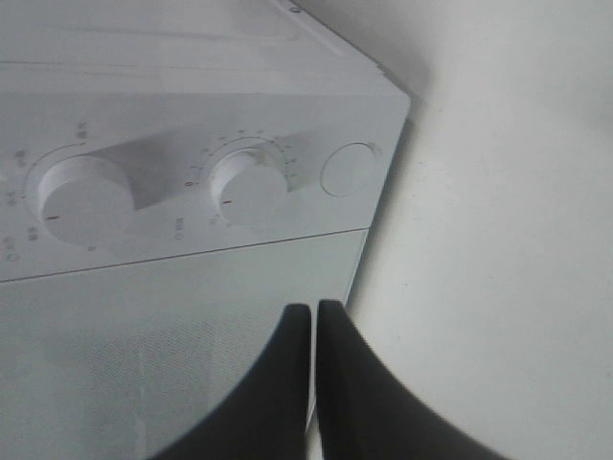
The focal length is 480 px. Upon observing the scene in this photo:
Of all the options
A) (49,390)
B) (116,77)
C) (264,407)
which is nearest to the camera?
(264,407)

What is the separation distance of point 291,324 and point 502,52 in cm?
18.9

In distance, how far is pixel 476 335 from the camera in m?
0.251

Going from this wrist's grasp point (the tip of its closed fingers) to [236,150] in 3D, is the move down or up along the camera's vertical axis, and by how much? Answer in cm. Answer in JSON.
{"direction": "up", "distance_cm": 6.1}

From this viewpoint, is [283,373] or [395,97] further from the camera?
[395,97]

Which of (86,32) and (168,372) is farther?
(168,372)

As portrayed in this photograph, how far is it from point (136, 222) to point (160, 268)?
0.036 m

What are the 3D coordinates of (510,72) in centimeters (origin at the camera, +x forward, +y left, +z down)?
(22.6, -9.5, -6.5)

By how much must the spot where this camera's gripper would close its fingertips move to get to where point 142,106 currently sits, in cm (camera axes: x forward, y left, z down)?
(8.7, 7.1, -7.6)

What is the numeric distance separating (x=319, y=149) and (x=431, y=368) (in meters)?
0.145

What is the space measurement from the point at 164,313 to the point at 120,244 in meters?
0.062

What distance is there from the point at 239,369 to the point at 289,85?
0.689 feet

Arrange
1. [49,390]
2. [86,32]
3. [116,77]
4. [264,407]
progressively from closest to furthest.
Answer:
[264,407] < [116,77] < [86,32] < [49,390]

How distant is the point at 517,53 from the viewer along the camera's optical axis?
8.74 inches

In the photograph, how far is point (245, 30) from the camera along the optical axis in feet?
1.030

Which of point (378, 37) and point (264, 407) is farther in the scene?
point (378, 37)

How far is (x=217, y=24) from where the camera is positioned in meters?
0.310

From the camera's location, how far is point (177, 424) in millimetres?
354

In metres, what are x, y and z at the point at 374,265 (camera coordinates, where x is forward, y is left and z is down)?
(0.334, -0.047, 0.038)

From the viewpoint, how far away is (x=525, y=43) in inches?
8.59

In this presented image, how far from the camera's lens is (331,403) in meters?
0.085

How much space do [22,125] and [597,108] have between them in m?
0.227

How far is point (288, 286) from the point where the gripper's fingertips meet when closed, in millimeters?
195

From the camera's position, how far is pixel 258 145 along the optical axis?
9.44 inches

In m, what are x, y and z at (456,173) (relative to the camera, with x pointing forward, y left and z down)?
(0.260, -0.081, -0.021)

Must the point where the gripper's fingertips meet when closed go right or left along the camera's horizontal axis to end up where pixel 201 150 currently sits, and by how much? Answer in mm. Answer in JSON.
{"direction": "left", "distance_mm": 51}

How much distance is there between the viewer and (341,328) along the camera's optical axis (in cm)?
10.2
